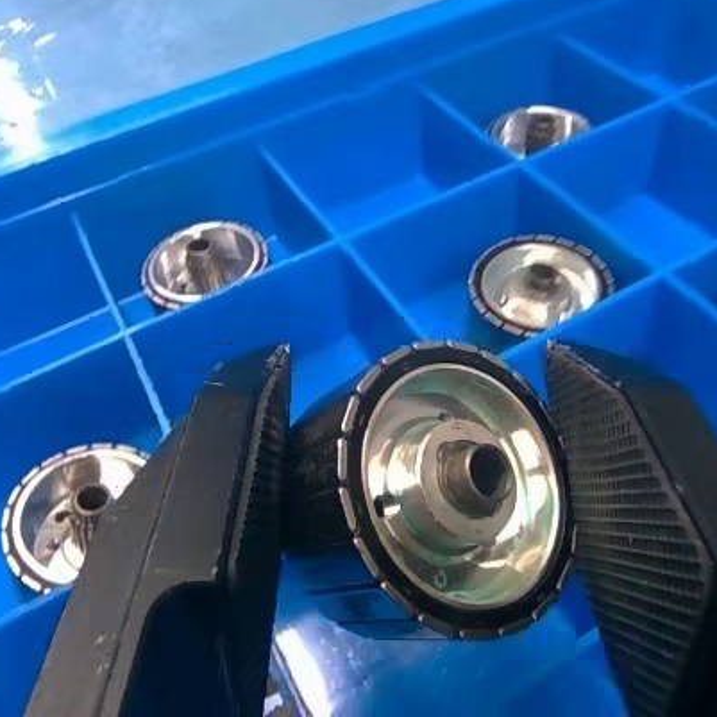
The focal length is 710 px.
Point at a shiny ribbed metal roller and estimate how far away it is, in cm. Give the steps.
Pixel: (431, 524)
Endpoints: (429, 344), (429, 635)
Span in pixels = 635 - 344 = 291 px
Real span: about 3.3 cm
Depth = focal length * real span / span in pixels = 710 * 3.3 / 291 = 8.1 cm
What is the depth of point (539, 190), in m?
0.189
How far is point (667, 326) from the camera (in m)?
0.167
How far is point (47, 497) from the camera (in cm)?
14.7
